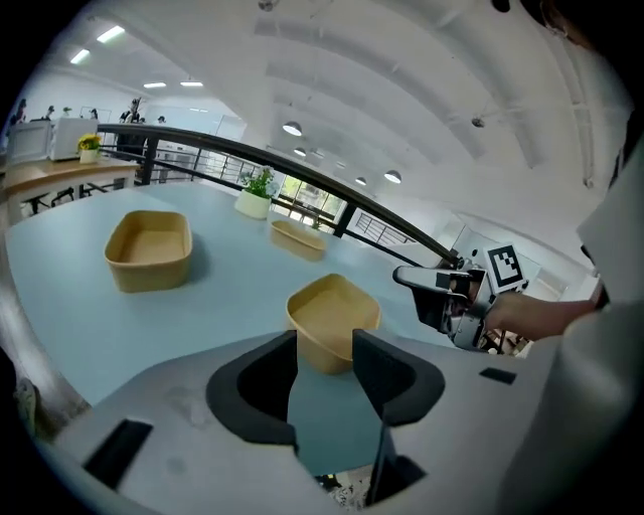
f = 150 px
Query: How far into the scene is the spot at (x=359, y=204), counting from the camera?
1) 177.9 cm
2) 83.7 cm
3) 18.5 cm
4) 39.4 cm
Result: 2)
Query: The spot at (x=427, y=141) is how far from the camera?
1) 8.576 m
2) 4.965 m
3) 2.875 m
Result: 3)
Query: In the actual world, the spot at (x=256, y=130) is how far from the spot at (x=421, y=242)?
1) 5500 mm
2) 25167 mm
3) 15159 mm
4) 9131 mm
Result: 1)
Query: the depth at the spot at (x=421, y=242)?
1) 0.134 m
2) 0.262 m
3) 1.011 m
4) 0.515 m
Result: 3)
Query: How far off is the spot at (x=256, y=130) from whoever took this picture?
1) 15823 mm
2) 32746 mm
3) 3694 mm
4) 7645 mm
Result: 3)
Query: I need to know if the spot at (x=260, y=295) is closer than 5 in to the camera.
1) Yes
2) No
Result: 2)
